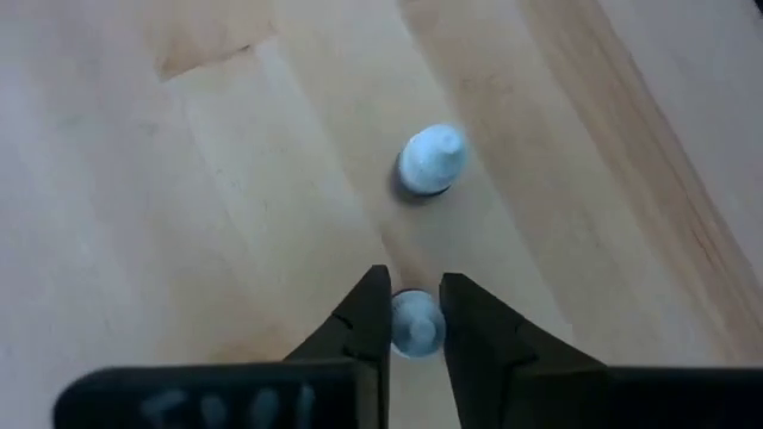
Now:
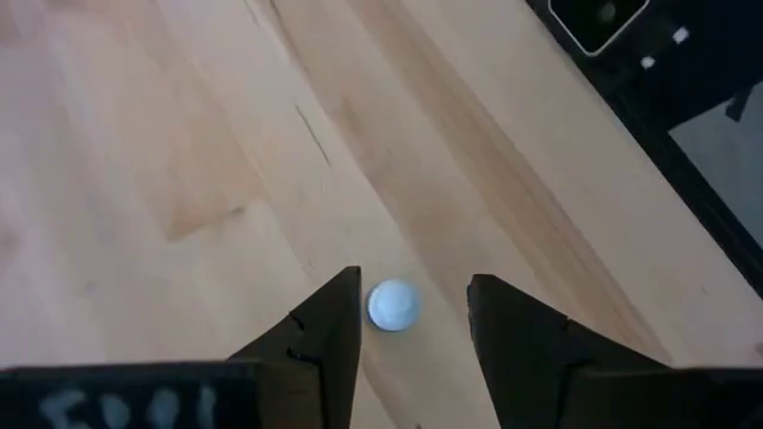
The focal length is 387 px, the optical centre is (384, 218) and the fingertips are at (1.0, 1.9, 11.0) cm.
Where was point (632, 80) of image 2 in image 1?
out of view
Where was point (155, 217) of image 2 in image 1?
[147, 48]
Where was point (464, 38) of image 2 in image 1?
out of view
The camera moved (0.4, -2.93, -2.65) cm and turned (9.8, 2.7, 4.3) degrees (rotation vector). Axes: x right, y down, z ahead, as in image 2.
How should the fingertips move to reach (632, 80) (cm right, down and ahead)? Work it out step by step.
Same point in image 1: out of view, so can't triangulate
Estimated depth ~ 21.7 cm
Right of the camera ~ 14.1 cm
Down from the camera ~ -7.8 cm
Offset = (right, down, depth) - fingertips = (14.1, -7.8, 21.7) - (1.0, 1.9, 11.0) = (13.1, -9.7, 10.7) cm
Between the fingers? no
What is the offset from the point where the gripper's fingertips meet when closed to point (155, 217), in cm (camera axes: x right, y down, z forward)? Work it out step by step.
Same point in image 1: (147, 48)
Lens distortion: small
Corrected for the turn = (147, 48) rotated by (-9.8, -2.7, -4.3) degrees = (126, 136)
Parallax in y = 136 - 217 = -81 px
Pixels from centre = 136 - 218 = -82 px
Depth = (focal length * move down - pixels from centre * move ahead) / parallax = (387 * (-2.93) - (-82) * (-2.65)) / (-81) = (-1133.91 - 217.3) / (-81) = -1351.21 / (-81) = 16.7 cm
Right of the camera = (x - centre x) * depth / focal length = (155 - 384) * 16.7 / 387 = -9.9 cm
Down from the camera = (y - centre y) * depth / focal length = (217 - 218) * 16.7 / 387 = 0.0 cm
Offset = (right, down, depth) - fingertips = (-9.9, 0.0, 16.7) - (1.0, 1.9, 11.0) = (-10.9, -1.9, 5.7) cm
Between the fingers? no
